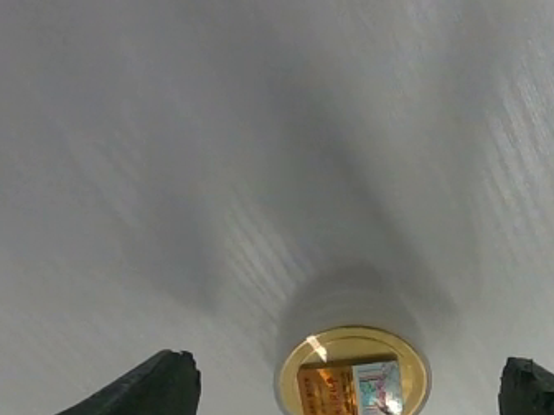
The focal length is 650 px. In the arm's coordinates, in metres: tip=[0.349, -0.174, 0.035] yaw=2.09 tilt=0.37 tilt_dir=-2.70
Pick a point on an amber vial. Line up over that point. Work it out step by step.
Amber vial: at (353, 382)
Where the gripper would land: (345, 354)
Offset right in the image ≈ 0.001 m
Offset up in the image ≈ -0.008 m
Image right, in the arm's axes = (cos(yaw), sin(yaw)) = (cos(2.09), sin(2.09)) = (-0.496, 0.868)
Image up, in the arm's axes = (-sin(yaw), cos(yaw)) = (-0.868, -0.496)
Move = offset right · image right + offset up · image up = 0.001 · (-0.496, 0.868) + (-0.008) · (-0.868, -0.496) = (0.006, 0.005) m
Goal = tip + move = (0.349, -0.174) + (0.006, 0.005) = (0.355, -0.169) m
Distance to move = √(0.006² + 0.005²) = 0.008 m
Lined up to begin with (within 0.02 m)? 0.008 < 0.02, so yes
